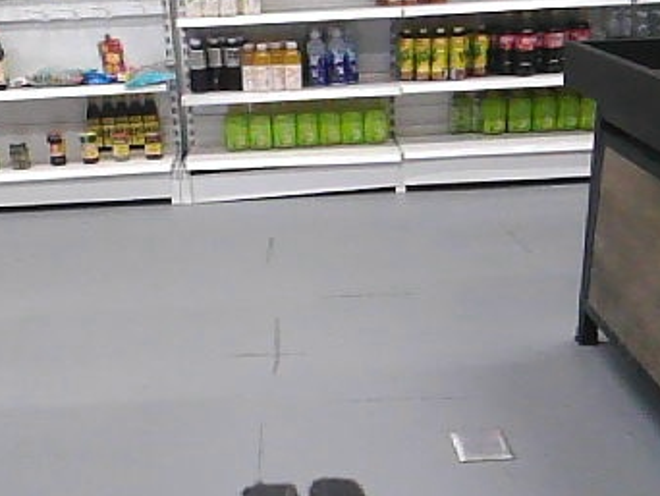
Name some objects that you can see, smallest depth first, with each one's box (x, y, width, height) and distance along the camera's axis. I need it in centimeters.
1. white store shelf: [181, 81, 220, 27], 394.1 cm
2. white store shelf: [185, 141, 216, 33], 401.6 cm
3. green jar: [318, 108, 24, 39], 408.7 cm
4. green jar: [224, 112, 27, 40], 409.0 cm
5. green jar: [506, 91, 27, 42], 410.0 cm

